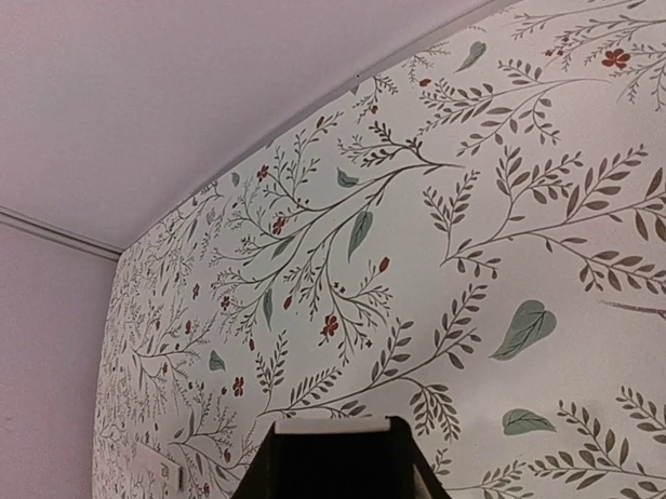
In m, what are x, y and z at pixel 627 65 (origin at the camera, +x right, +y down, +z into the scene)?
(0.145, -0.090, 0.125)

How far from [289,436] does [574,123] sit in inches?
6.89

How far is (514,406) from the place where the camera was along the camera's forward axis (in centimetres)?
13.1

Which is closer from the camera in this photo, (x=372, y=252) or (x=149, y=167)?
(x=372, y=252)

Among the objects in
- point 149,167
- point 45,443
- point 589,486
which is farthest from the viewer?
point 45,443

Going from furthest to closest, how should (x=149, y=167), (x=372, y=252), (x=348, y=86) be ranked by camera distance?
(x=149, y=167)
(x=348, y=86)
(x=372, y=252)

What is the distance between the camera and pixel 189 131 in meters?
0.39

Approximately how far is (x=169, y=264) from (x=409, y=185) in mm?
376

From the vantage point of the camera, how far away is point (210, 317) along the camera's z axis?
33.5 cm

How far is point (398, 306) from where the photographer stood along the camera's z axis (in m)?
0.19

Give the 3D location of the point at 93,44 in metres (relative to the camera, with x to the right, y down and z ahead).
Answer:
(-0.226, -0.192, 0.259)

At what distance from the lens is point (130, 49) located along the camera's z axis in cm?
27.1

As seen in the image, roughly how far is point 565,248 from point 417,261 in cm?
7.7

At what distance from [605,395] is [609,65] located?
0.15 m

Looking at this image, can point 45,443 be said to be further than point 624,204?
Yes

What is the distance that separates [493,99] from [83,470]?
3.173 ft

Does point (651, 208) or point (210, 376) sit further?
point (210, 376)

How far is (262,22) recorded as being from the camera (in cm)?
25.3

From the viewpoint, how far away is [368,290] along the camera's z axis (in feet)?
0.68

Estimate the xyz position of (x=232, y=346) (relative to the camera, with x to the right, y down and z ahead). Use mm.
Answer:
(-83, 80, 292)

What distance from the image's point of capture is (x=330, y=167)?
268mm

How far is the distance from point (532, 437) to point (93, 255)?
920mm

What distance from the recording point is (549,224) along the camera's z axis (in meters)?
0.14
